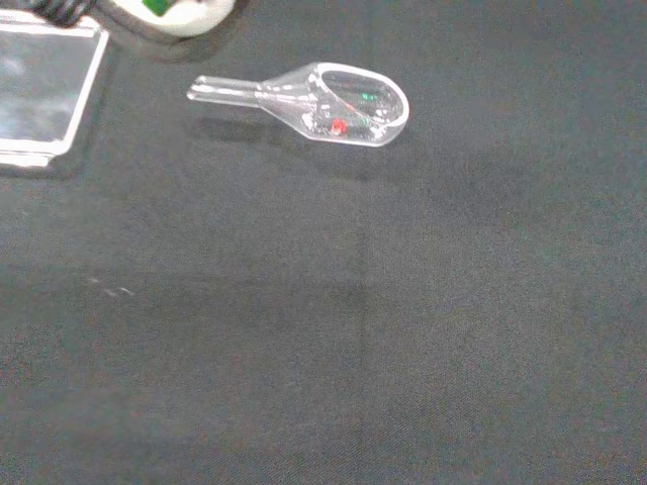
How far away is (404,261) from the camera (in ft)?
0.887

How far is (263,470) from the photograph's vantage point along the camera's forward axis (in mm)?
218

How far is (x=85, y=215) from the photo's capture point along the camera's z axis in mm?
273

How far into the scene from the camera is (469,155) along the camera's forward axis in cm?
30.7

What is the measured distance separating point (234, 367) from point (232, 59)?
0.585 feet

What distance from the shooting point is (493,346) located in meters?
0.250

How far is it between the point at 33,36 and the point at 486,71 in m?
0.246

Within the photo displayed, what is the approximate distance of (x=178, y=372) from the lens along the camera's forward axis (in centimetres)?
23.5

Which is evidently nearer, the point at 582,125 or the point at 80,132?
the point at 80,132

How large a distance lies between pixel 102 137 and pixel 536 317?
8.47 inches

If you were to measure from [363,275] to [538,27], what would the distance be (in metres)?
0.205

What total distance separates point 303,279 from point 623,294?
0.451ft

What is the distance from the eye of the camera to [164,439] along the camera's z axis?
22.1 centimetres

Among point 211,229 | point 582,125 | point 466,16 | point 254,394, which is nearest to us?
point 254,394

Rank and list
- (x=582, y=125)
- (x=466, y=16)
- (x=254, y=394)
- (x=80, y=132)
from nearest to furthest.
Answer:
(x=254, y=394) < (x=80, y=132) < (x=582, y=125) < (x=466, y=16)

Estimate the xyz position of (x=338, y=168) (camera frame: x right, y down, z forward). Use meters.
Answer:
(0.006, -0.036, 0.298)

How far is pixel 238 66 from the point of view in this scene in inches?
13.14

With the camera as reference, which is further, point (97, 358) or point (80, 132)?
point (80, 132)

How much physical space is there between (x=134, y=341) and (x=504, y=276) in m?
0.156

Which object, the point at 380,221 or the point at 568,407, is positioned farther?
the point at 380,221

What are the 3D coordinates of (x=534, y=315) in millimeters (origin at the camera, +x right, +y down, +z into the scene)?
(87, 30, 259)

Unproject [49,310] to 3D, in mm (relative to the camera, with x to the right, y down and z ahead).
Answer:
(-110, 27, 246)

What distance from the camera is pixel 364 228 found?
279 millimetres
